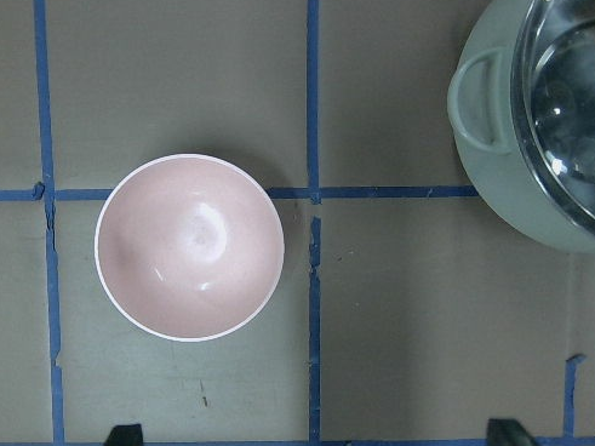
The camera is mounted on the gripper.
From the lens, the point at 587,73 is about 19 inches away.
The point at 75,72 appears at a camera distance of 19 inches.
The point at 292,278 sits 20 inches from the camera.
